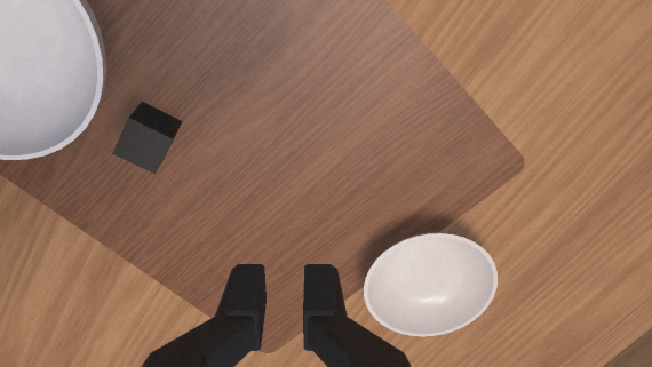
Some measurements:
[request] How far is the block at x=146, y=137 from me, looking through this camera? A rough figure will do.
[reply] Maybe 31 centimetres.
[request] Judging by depth only, is the spot at pixel x=285, y=279 nearer to the viewer than the bowl at x=22, y=62? Yes or no?
[reply] No
[request] Not the pixel distance, the real one: how far is the bowl at x=22, y=62 from the block at x=146, y=137? A rough figure will do.
[reply] About 9 centimetres.
